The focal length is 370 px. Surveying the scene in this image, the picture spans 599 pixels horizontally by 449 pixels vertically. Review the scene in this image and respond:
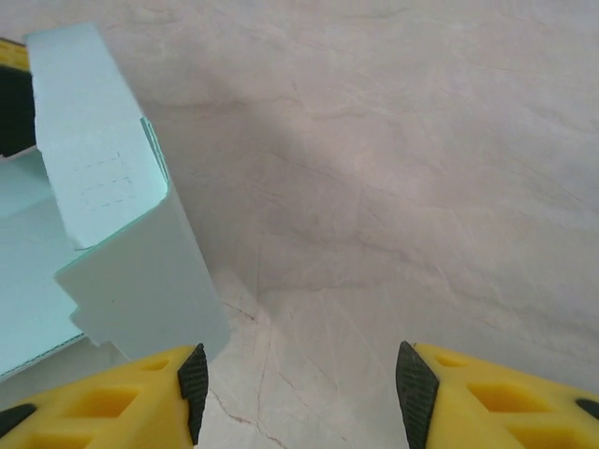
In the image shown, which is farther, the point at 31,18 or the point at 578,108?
the point at 31,18

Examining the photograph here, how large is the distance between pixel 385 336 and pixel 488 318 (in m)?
0.056

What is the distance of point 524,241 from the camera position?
0.215 m

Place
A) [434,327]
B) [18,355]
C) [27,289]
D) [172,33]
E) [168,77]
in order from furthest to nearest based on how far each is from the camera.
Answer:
[172,33]
[168,77]
[27,289]
[18,355]
[434,327]

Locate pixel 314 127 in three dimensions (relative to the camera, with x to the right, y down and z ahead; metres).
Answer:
(0.015, -0.077, 0.288)

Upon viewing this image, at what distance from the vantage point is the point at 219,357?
0.690 ft

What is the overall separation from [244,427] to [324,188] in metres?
0.154

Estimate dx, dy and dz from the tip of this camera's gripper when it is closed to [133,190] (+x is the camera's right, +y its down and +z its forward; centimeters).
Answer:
(-5.4, -4.7, 2.5)

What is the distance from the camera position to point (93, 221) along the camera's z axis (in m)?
0.113

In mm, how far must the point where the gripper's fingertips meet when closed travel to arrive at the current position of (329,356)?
115

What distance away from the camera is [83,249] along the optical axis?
0.108m

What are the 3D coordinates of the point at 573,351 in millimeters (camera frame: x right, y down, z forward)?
(140, 63, 183)

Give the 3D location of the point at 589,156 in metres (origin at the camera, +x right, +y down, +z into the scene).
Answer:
(0.190, -0.045, 0.235)

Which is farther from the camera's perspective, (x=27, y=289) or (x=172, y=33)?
(x=172, y=33)

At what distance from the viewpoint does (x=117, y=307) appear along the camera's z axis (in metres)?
0.123

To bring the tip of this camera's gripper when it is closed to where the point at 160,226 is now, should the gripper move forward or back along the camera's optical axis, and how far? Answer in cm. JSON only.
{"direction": "forward", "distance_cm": 2.5}

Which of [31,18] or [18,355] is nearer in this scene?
[18,355]

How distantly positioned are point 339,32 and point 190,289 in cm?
30.1

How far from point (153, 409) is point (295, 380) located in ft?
0.483

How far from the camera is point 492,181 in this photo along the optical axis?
239mm

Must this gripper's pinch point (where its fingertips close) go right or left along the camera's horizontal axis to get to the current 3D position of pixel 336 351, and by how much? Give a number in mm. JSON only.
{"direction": "right", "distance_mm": 21}

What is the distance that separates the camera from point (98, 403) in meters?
0.070

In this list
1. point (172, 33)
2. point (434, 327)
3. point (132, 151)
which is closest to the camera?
point (132, 151)

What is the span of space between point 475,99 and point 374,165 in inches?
3.81

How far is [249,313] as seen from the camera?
221mm

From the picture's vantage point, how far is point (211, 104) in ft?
1.059

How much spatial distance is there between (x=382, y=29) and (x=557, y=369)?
300 millimetres
